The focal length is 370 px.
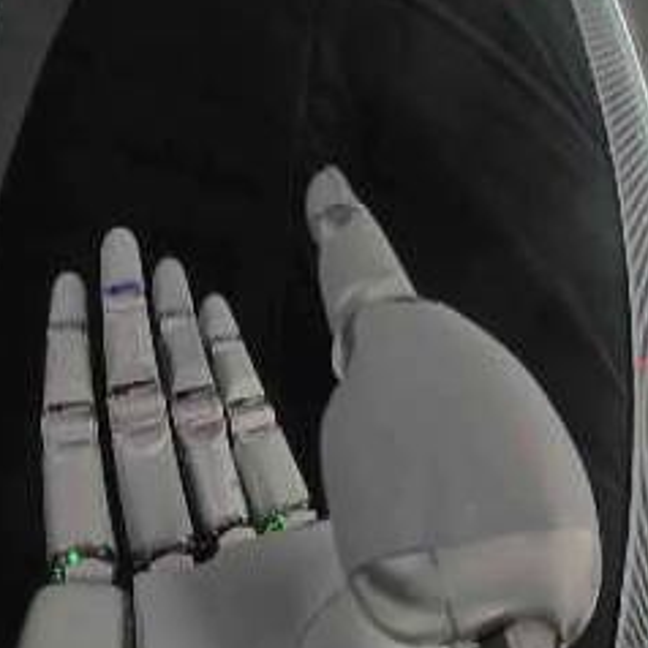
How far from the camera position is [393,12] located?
32.37 inches

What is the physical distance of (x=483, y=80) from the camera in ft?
2.965

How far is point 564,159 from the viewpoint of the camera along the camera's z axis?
98.8 cm

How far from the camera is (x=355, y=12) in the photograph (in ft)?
2.525

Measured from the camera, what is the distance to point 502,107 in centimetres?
90.7

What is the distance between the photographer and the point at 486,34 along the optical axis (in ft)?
3.189

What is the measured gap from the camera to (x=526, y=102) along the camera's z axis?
967mm

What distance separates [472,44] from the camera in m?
0.927

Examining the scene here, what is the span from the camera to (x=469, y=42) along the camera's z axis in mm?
924
